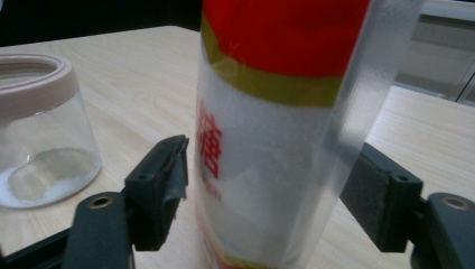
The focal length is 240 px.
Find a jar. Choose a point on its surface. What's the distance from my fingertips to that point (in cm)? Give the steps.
Where the fingertips would meet: pixel (256, 153), depth: about 11.2 cm
Jar: pixel (39, 128), depth: about 15.6 cm
Forward = object depth - fingertip depth = 15.6 - 11.2 = 4.4 cm
Right of the fingertips: about -13.6 cm
Down from the fingertips: about -1.3 cm
Straight-line distance = sqrt(forward^2 + right^2 + down^2) = sqrt(4.4^2 + (-13.6)^2 + (-1.3)^2) = 14.4 cm
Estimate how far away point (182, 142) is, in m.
0.093
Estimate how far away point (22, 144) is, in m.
0.155
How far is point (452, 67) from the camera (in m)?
0.919
